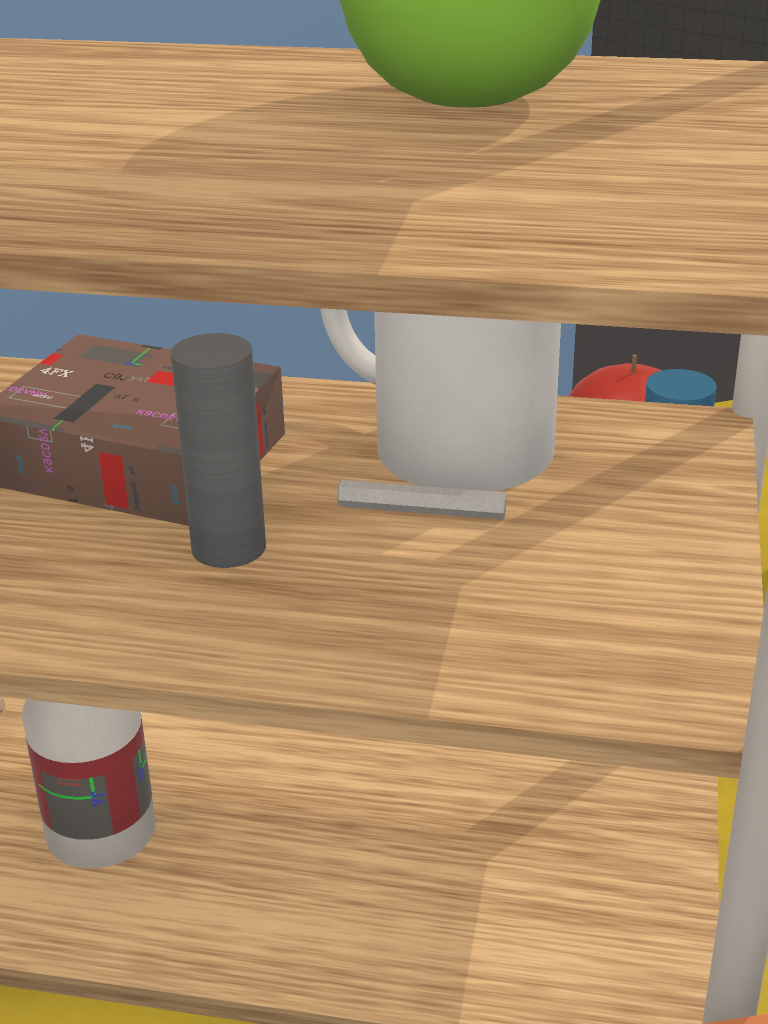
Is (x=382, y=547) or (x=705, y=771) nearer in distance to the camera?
(x=705, y=771)

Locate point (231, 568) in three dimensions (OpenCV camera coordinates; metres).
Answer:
(-0.050, 0.019, 0.477)

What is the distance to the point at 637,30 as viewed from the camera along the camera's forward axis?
389.7 centimetres

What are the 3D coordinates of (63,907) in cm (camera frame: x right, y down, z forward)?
(-11.7, 14.5, 53.0)

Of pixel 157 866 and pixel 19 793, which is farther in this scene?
pixel 19 793

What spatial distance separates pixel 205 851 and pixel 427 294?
0.289 m

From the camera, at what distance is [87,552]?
1.597 ft

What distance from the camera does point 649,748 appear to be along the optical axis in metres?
0.401

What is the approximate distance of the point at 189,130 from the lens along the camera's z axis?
44.1 centimetres

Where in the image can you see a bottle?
(90, 781)

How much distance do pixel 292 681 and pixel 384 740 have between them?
0.613 ft

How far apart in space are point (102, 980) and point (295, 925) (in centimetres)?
7.0

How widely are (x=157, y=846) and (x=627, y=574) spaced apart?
216mm

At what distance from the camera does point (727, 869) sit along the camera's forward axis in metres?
0.416

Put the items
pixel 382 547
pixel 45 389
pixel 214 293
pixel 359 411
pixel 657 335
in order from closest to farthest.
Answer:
pixel 214 293
pixel 382 547
pixel 45 389
pixel 359 411
pixel 657 335

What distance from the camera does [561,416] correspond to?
56.3cm

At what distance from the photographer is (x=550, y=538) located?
1.604 feet

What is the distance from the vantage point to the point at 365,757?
23.47 inches
